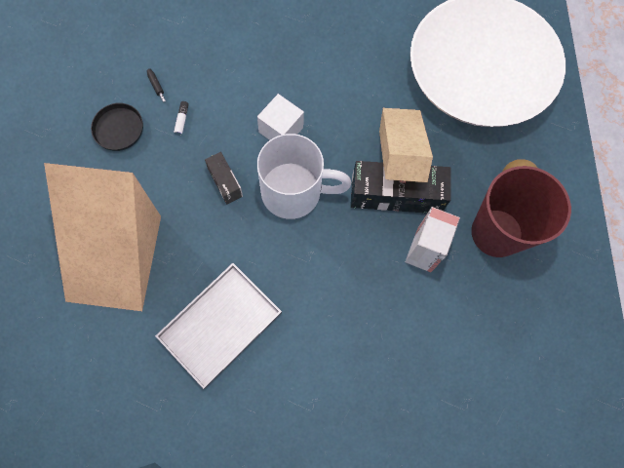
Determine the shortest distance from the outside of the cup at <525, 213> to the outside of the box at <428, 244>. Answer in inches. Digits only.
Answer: 0.9
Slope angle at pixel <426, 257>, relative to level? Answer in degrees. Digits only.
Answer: 90
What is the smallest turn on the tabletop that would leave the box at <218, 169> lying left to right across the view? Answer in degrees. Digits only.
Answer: 61
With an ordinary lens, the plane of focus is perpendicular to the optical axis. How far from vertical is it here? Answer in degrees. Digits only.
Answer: 72
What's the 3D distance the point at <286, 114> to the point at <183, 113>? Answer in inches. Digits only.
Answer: 5.3
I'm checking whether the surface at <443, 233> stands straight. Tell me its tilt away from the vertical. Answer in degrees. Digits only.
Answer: 90
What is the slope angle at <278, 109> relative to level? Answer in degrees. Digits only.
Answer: 0
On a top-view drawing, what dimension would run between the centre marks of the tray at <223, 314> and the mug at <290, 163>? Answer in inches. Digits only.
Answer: 7.2
